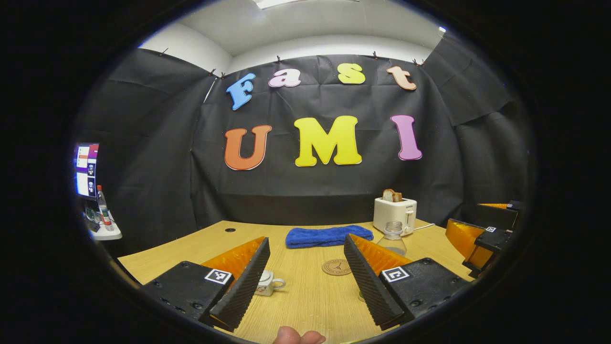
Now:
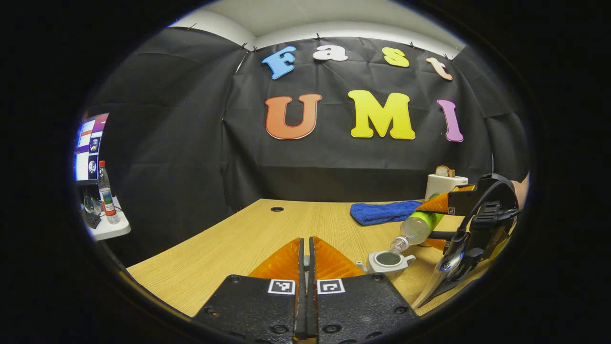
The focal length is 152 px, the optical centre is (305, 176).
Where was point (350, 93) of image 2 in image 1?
[296, 122]
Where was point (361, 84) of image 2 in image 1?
[309, 110]
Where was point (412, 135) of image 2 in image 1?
[358, 160]
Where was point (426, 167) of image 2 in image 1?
[373, 191]
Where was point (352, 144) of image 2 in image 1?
[297, 172]
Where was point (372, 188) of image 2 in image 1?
[316, 212]
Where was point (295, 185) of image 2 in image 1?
[248, 210]
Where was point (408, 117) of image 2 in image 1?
[354, 141]
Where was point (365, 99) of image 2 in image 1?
[310, 127]
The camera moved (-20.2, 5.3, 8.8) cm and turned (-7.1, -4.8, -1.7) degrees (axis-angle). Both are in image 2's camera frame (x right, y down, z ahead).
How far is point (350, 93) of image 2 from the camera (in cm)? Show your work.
Same point in image 1: (296, 122)
Lens distortion: too large to triangulate
Depth by eye ≈ 66.4 cm
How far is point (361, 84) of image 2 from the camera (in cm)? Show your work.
Same point in image 1: (309, 110)
Lens distortion: too large to triangulate
Depth by eye ≈ 64.7 cm
